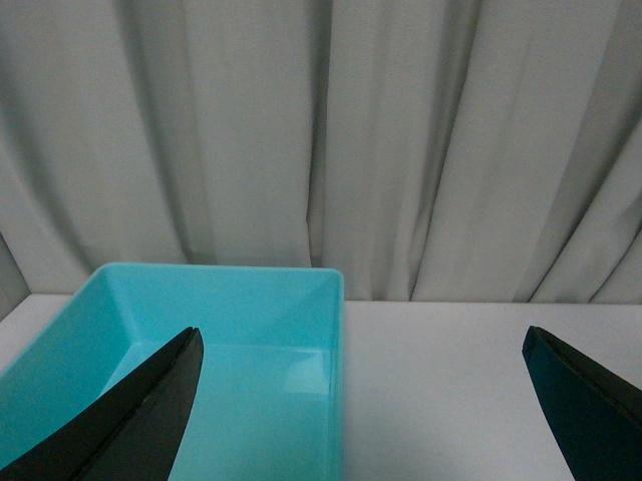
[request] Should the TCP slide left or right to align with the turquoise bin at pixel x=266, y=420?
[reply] left
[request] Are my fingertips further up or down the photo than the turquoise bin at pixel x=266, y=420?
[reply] up
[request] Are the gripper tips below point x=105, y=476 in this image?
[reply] no
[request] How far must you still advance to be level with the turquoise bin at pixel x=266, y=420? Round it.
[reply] 16 cm
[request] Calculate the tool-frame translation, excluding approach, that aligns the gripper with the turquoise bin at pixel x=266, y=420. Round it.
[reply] 6 cm left, 25 cm down
